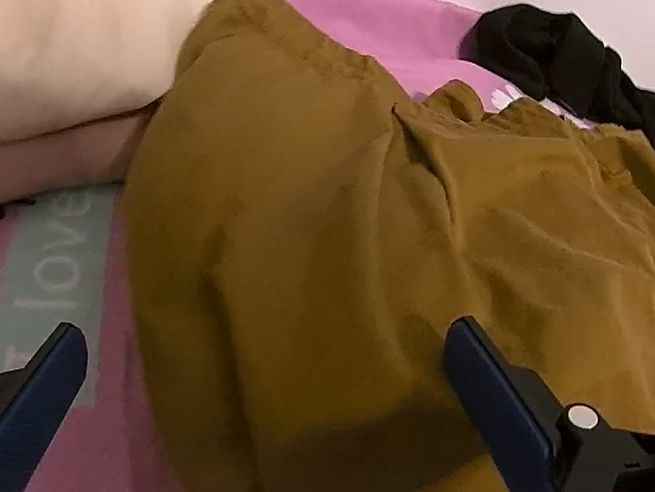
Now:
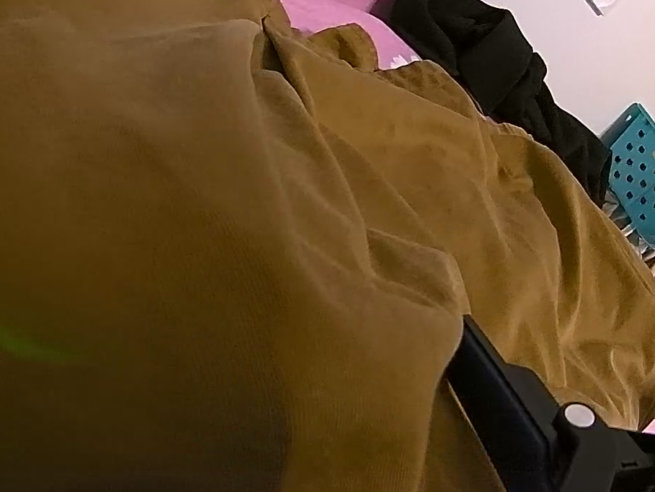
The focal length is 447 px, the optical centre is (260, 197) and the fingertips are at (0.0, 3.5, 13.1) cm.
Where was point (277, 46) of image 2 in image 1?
[415, 135]
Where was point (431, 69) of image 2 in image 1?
[526, 105]
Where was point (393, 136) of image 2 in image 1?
[515, 177]
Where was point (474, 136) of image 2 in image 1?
[574, 154]
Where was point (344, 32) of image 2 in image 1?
[449, 89]
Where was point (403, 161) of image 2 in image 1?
[529, 194]
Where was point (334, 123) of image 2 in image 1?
[472, 192]
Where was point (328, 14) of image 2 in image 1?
[430, 72]
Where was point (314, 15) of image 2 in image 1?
[419, 77]
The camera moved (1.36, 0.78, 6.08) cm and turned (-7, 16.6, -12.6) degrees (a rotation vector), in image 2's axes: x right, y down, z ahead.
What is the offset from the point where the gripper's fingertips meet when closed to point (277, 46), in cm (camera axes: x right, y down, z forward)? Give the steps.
In image 1: (415, 135)
Lens distortion: too large to triangulate
Estimated depth ≈ 15.2 cm
Right of the camera ≈ 0.6 cm
Down from the camera ≈ -5.3 cm
From the fingertips = (right, down, depth) − fingertips = (0.6, -5.3, 15.2) − (0.0, 3.5, 13.1) = (0.6, -8.8, 2.1) cm
Between the fingers? no
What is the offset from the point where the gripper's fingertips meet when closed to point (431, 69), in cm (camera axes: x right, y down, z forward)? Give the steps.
In image 1: (526, 105)
Lens distortion: too large to triangulate
Estimated depth ≈ 24.1 cm
Right of the camera ≈ 10.0 cm
Down from the camera ≈ -7.5 cm
From the fingertips = (right, down, depth) − fingertips = (10.0, -7.5, 24.1) − (0.0, 3.5, 13.1) = (10.0, -11.0, 11.0) cm
Between the fingers? no
